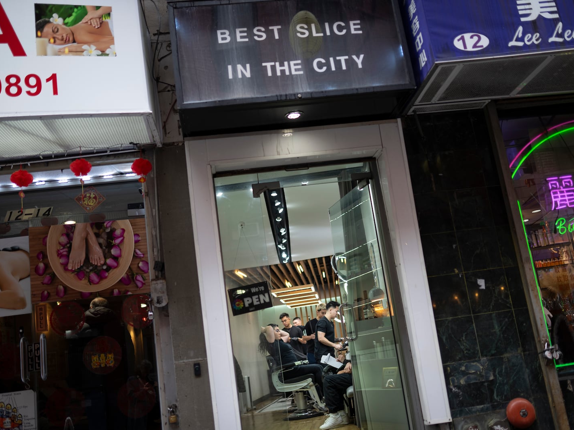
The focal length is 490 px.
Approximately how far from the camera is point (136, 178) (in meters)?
4.27

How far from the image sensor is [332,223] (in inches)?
230

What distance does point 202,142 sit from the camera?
409 centimetres

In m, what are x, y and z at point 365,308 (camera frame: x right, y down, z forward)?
(0.76, 0.91, 4.77)

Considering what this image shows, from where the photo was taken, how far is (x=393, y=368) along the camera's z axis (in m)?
4.36

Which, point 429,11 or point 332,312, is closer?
point 429,11

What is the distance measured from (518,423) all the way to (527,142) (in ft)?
7.76

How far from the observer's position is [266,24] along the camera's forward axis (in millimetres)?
3623

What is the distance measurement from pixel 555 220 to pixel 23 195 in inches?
178

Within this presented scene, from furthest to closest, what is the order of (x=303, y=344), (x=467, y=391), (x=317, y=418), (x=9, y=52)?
(x=303, y=344) > (x=317, y=418) > (x=467, y=391) > (x=9, y=52)

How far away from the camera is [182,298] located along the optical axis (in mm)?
3907

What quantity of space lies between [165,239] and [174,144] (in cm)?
81

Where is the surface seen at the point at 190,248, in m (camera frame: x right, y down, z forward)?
(-0.78, 0.27, 3.99)

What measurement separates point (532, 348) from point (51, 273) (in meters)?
3.96

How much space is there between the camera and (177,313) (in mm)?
3885

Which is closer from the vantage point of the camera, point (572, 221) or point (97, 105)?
point (97, 105)

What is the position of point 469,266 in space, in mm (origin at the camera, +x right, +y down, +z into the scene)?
(1517, 425, 4097)

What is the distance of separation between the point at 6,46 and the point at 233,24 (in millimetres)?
1526

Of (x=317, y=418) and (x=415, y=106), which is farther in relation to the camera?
(x=317, y=418)

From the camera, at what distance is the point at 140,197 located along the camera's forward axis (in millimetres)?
4222

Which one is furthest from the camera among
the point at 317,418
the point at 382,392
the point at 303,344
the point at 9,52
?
the point at 303,344

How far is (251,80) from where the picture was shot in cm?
353

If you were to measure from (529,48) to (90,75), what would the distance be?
3035mm
